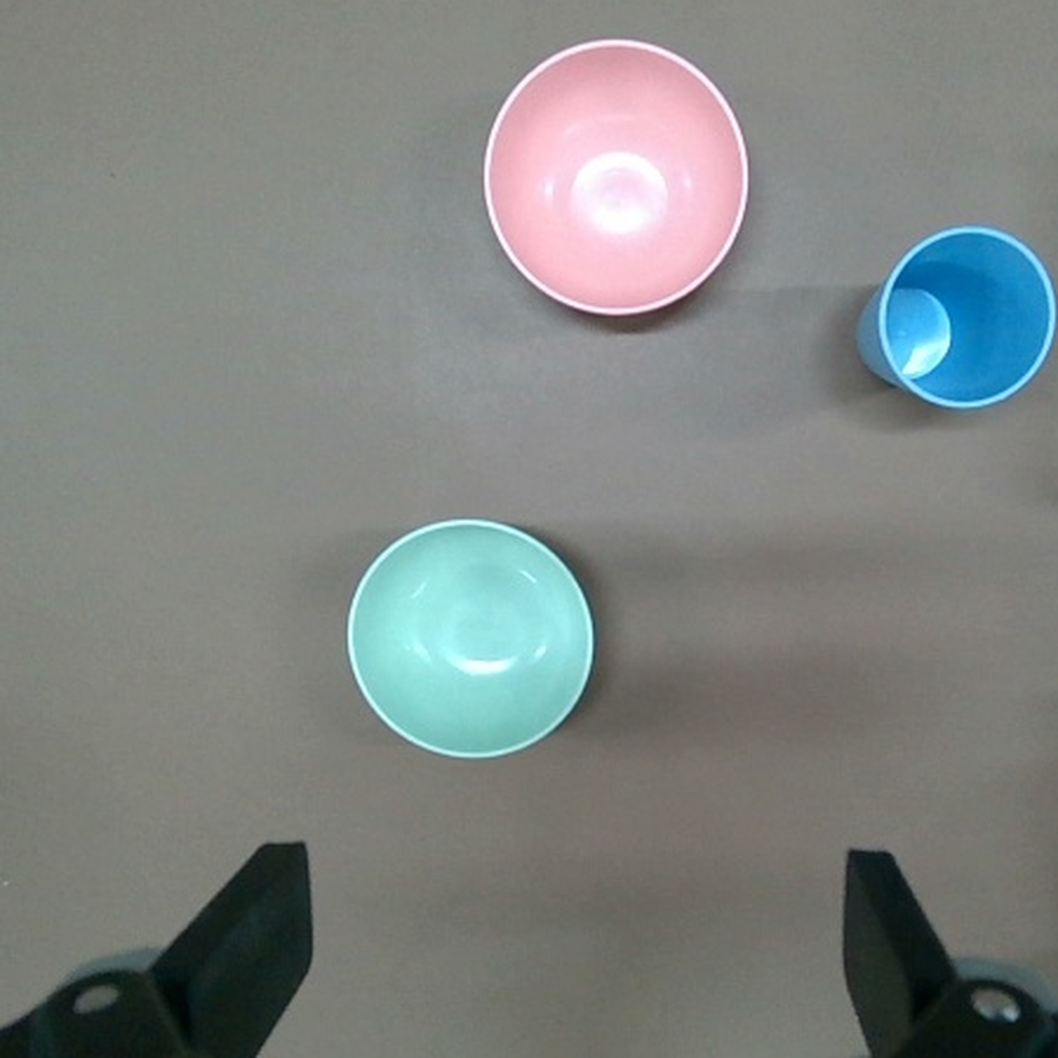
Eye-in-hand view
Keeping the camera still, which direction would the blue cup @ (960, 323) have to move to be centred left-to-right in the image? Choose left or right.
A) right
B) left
B
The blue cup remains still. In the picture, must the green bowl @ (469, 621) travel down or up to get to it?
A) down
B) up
B
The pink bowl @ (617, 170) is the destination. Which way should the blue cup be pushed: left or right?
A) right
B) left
B
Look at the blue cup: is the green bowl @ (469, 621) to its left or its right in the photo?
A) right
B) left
B
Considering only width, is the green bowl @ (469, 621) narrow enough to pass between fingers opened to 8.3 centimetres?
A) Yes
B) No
B
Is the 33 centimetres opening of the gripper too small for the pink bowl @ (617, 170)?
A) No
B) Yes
A
